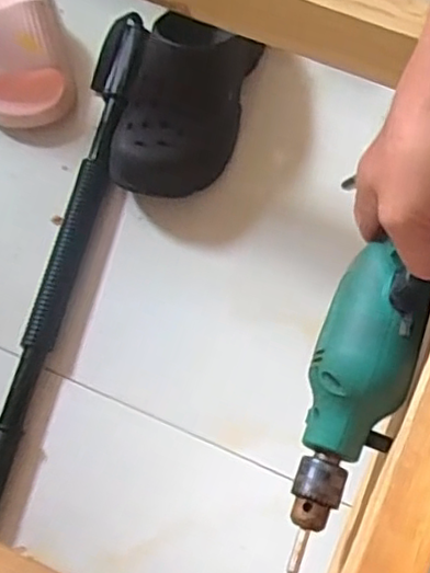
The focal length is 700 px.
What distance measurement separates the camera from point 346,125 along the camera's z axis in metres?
0.713

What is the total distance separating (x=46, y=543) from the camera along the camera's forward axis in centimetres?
62.2

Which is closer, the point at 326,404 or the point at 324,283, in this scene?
the point at 326,404

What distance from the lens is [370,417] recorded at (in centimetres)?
40.7

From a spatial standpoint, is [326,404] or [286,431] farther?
[286,431]

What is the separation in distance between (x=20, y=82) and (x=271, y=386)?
0.409 m

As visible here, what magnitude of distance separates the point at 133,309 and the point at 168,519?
0.202m

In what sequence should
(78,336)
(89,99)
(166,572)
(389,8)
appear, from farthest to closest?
(89,99) → (78,336) → (166,572) → (389,8)

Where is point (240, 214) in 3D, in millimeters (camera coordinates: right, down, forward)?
(27, -75, 721)

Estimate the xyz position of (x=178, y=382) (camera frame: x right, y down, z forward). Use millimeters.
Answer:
(-35, 92, 677)

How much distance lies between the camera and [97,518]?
0.637 metres

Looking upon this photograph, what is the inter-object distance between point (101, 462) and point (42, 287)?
0.587 feet

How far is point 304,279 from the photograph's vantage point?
27.42 inches

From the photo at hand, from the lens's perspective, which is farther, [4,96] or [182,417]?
[4,96]

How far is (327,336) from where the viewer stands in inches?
16.61

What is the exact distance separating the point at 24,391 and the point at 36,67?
0.335 metres

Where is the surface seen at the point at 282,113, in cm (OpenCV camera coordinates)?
(7.1, -18.3, 73.6)

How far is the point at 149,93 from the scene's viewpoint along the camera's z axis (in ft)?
2.210

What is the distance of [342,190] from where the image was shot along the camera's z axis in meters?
0.716

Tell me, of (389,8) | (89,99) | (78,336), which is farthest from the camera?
(89,99)

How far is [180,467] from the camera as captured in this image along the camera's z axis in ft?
2.129

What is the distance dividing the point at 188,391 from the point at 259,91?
1.054 ft

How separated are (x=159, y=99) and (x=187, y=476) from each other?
0.356 meters
